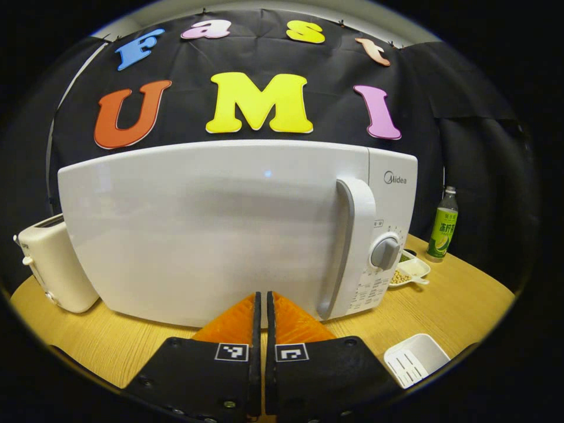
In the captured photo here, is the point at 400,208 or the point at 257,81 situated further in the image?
the point at 257,81

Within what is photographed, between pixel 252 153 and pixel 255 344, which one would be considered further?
pixel 252 153

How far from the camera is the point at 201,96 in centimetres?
47.0

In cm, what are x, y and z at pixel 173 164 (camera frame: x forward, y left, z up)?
(12.2, 8.1, 4.1)

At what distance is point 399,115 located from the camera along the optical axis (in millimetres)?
592

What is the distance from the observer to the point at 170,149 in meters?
0.12

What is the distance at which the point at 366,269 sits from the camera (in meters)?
0.18

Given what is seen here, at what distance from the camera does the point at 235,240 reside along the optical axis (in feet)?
0.48

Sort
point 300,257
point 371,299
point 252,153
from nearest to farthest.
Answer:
1. point 252,153
2. point 300,257
3. point 371,299

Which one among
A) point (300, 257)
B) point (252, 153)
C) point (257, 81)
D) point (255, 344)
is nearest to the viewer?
point (255, 344)

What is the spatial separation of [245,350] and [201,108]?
2.163 feet

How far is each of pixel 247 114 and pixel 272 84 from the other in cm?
16.7

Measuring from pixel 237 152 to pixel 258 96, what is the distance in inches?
21.48

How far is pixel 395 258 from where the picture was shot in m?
0.17

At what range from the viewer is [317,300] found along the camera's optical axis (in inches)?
7.18

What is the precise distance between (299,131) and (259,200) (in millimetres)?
509

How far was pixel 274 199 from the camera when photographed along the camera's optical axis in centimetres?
14.3

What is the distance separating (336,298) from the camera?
15.4 centimetres

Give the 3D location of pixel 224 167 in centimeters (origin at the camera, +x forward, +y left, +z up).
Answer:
(13.0, 4.2, 3.7)

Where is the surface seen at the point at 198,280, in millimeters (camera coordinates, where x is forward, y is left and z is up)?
(154, 78, -74)

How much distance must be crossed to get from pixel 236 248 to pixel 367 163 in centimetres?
14.0

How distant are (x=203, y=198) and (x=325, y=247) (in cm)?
11.3

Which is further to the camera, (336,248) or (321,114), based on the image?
(321,114)
